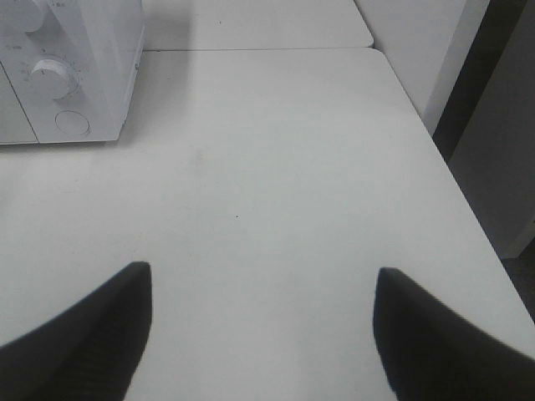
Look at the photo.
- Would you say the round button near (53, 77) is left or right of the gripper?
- Left.
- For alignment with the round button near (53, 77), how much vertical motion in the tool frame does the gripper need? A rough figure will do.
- Up 1 in.
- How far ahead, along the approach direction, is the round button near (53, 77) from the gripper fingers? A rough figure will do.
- About 13 in.
